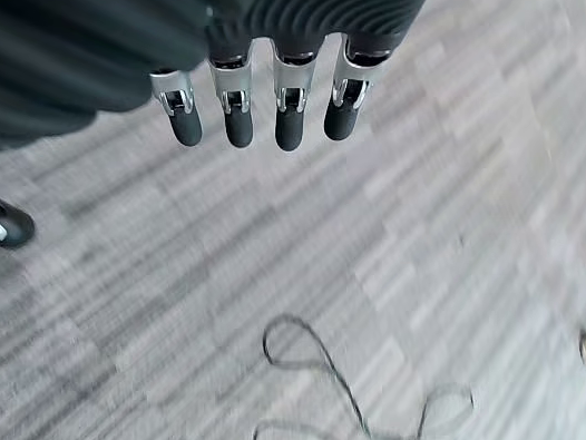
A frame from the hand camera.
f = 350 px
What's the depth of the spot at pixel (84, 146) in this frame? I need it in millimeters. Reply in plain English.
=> The distance from the camera to the spot at pixel (84, 146) is 481 mm.
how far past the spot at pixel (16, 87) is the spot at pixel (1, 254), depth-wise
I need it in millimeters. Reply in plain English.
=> From the camera, the spot at pixel (1, 254) is more distant than the spot at pixel (16, 87) by 339 mm.
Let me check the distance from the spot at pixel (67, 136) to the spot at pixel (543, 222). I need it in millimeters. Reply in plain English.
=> The straight-line distance between the spot at pixel (67, 136) and the spot at pixel (543, 222) is 1259 mm.
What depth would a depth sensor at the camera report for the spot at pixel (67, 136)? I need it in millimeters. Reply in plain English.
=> The z-distance from the camera to the spot at pixel (67, 136) is 470 mm.
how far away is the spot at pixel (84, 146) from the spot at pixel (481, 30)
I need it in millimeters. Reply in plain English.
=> The real-world distance between the spot at pixel (481, 30) and the spot at pixel (84, 146) is approximately 1076 mm.
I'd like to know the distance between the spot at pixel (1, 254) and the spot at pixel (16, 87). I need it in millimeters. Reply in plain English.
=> The direct distance between the spot at pixel (1, 254) and the spot at pixel (16, 87) works out to 465 mm.
